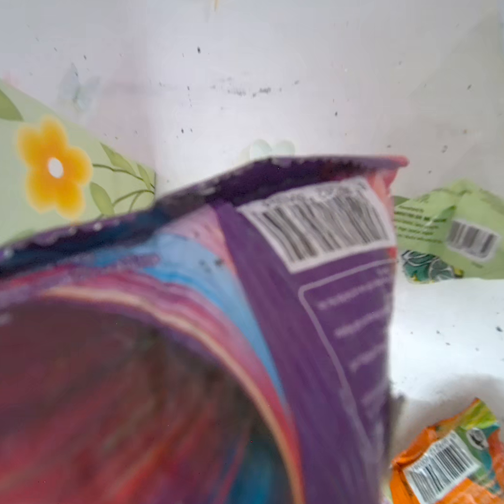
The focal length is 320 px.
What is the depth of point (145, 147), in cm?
26.0
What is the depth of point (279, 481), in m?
0.065
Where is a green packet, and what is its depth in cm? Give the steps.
Position in the image: (460, 224)
Edges: (469, 181), (471, 277)
Size in the image = sqrt((471 - 469)**2 + (277 - 181)**2) = 96 px
Physical size ~ 4.0 cm
Distance = focal length * physical size / size in the image = 320 * 4.0 / 96 = 13.3 cm
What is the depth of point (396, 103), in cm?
19.8
